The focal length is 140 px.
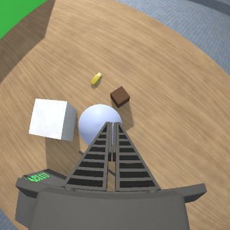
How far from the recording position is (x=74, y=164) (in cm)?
23.5

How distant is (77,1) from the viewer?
1.086 ft

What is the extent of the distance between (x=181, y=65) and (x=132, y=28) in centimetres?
14.5

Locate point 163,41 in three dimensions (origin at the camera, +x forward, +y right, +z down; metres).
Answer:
(0.291, 0.114, -0.170)

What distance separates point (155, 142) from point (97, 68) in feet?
0.586

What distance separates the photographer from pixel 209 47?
1.084 metres

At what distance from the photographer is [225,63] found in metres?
1.046

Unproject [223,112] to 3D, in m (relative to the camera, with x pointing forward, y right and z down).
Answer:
(0.253, 0.239, -0.004)

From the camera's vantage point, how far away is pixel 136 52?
0.929 ft

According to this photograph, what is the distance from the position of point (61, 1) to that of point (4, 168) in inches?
19.66

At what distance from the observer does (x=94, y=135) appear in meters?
0.184

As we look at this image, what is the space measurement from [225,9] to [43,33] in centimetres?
248.7

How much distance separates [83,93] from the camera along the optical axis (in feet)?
0.864

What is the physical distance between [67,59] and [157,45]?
20.2cm

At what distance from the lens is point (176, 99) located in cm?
26.0

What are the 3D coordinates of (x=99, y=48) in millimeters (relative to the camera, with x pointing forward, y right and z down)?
(286, -33, -143)

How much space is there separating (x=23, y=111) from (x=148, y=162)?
0.265m

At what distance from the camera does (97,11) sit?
316 mm
